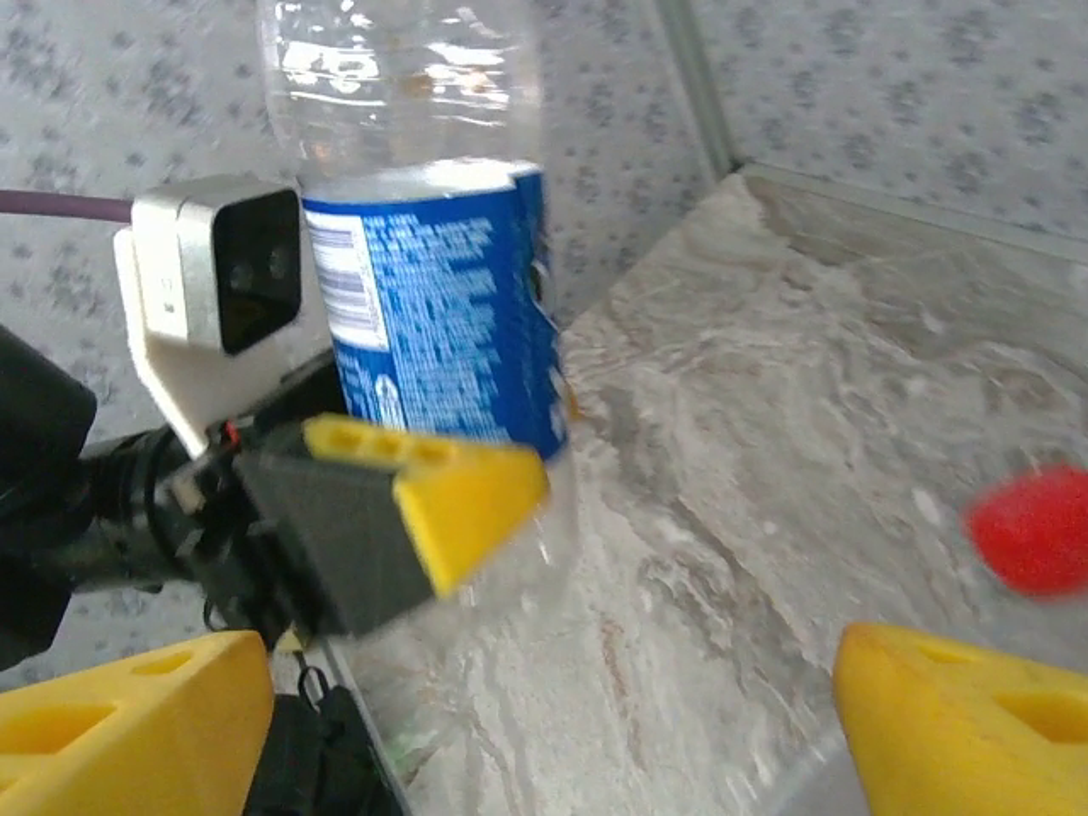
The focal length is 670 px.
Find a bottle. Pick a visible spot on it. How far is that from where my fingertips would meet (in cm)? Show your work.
Where the fingertips would meet: pixel (553, 660), depth ≈ 9.3 cm
Bottle: pixel (405, 101), depth ≈ 15.3 cm
Forward = object depth − fingertip depth = 15.3 − 9.3 = 6.0 cm
Right of the fingertips ≈ -3.4 cm
Down from the fingertips ≈ -10.7 cm
Distance = √(forward² + right² + down²) = √(6.0² + (-3.4)² + (-10.7)²) = 12.7 cm
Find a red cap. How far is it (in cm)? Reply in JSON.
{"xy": [1029, 526], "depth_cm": 14.9}
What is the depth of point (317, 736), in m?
0.495
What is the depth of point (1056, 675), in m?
0.073
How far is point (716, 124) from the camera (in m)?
0.824
